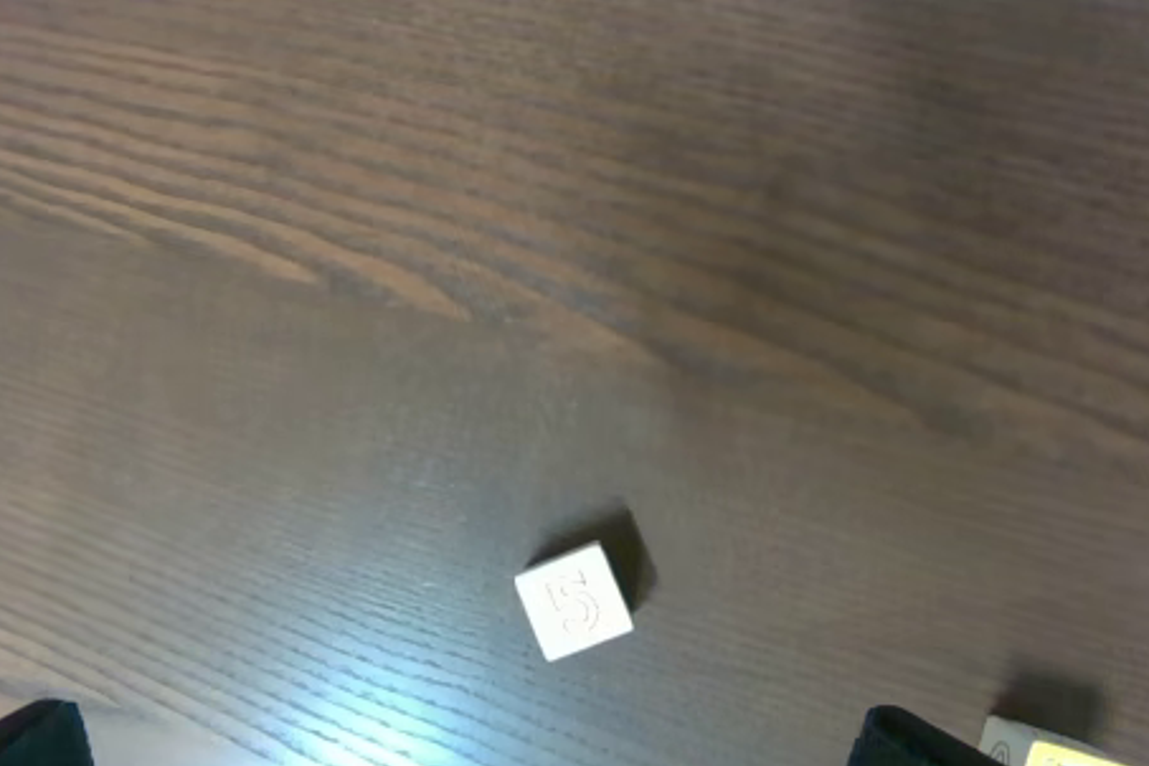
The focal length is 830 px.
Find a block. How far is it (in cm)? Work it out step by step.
Pixel: (574, 604)
Endpoints: (528, 620), (618, 584)
Apparent span = sqrt((618 - 528)^2 + (620 - 584)^2) = 97 px
Real span: about 3.2 cm
Depth = focal length * real span / apparent span = 830 * 3.2 / 97 = 27.4 cm
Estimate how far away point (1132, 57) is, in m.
0.278
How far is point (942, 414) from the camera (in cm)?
28.1
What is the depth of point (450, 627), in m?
0.307
